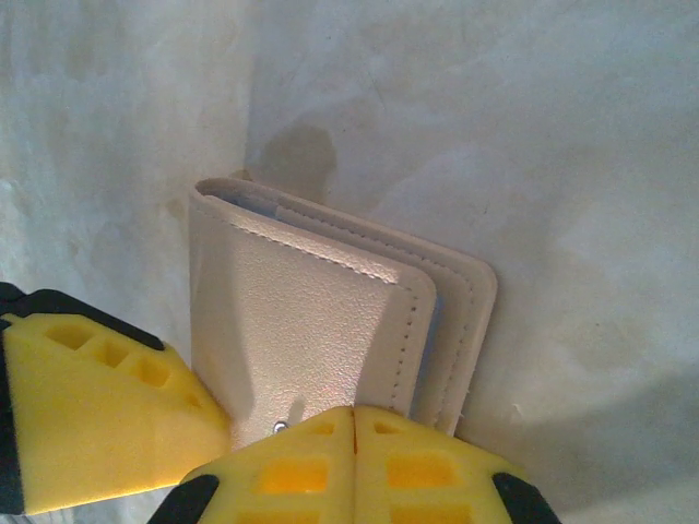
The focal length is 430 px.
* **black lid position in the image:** Black lid not visible
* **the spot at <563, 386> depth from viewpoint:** 8.0 cm
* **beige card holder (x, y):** <328, 317>
